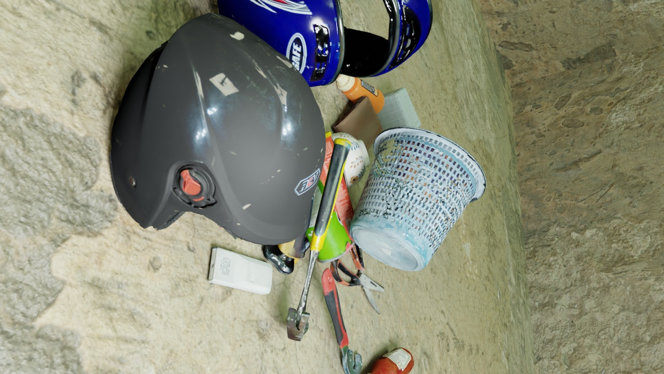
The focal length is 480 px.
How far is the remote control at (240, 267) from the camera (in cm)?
69.8
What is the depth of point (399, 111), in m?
1.200
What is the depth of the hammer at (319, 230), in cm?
74.9
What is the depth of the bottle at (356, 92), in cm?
110.6
